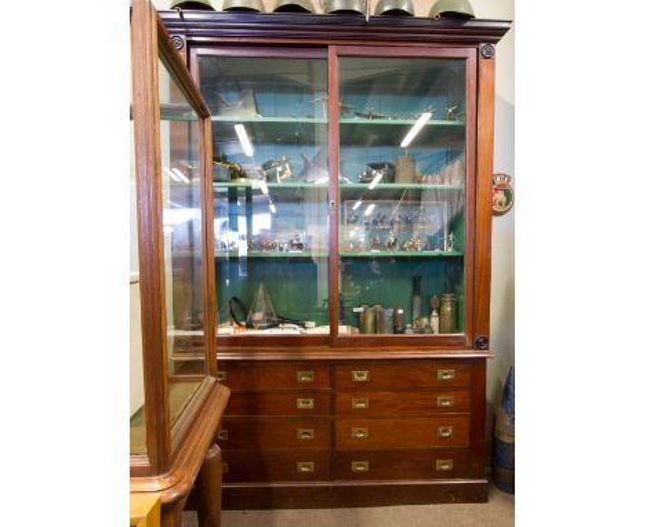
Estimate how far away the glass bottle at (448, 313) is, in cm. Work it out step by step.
Endpoints: (447, 293), (448, 333)
Physical size ≈ 20.9 cm
Size in pixels = √((448 - 447)² + (333 - 293)²) = 40 px
Focal length ≈ 320 px
Depth = focal length × physical size / size in pixels = 320 × 20.9 / 40 = 167.2 cm
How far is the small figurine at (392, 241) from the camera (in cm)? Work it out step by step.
Endpoints: (391, 230), (392, 250)
Physical size ≈ 10.8 cm
Size in pixels = √((392 - 391)² + (250 - 230)²) = 20 px
Depth = focal length × physical size / size in pixels = 320 × 10.8 / 20 = 172.8 cm
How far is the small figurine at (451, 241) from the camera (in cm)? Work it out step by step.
Endpoints: (450, 231), (450, 251)
Physical size ≈ 10.4 cm
Size in pixels = 251 - 231 = 20 px
Depth = focal length × physical size / size in pixels = 320 × 10.4 / 20 = 166.4 cm
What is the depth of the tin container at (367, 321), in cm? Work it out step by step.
Endpoints: (367, 305), (367, 334)
Physical size ≈ 15.6 cm
Size in pixels = 334 - 305 = 29 px
Depth = focal length × physical size / size in pixels = 320 × 15.6 / 29 = 172.1 cm
